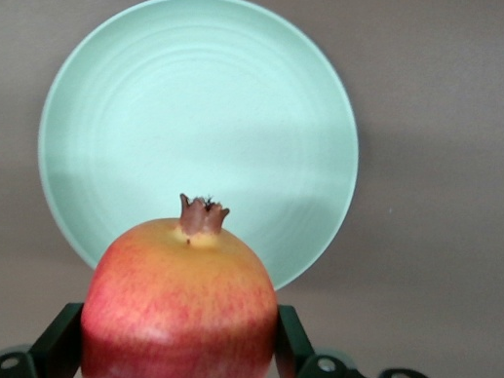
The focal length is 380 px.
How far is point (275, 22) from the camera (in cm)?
24.5
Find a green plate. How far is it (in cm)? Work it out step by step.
Position in the image: (193, 95)
Opposite edges: (42, 117), (356, 154)
Size in pixels = √((356 − 42)² + (154 − 117)²) = 316 px
Actual size ≈ 22.3 cm
Distance from the camera = focal length × actual size / size in pixels = 380 × 22.3 / 316 = 26.8 cm
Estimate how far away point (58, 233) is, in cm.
31.8
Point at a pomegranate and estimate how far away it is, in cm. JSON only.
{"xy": [178, 320], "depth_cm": 11.6}
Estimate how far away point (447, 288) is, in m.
0.306
